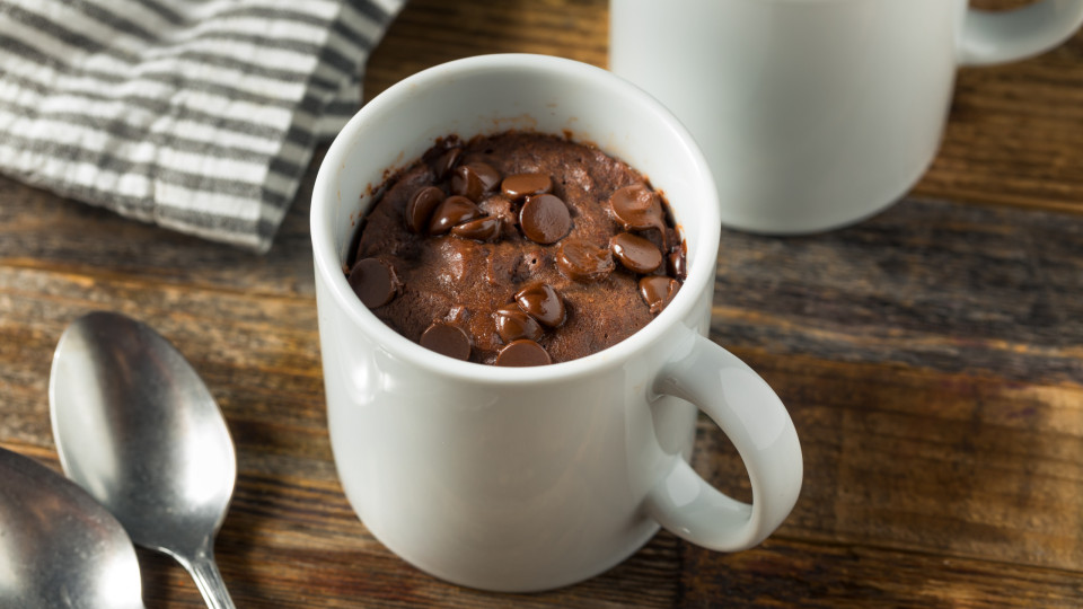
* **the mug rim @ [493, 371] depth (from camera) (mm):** 349
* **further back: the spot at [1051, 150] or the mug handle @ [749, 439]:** spot at [1051, 150]
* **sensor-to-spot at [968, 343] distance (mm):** 447
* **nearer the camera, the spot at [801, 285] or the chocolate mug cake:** chocolate mug cake
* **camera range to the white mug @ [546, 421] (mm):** 358
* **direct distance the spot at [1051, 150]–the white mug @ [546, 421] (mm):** 198
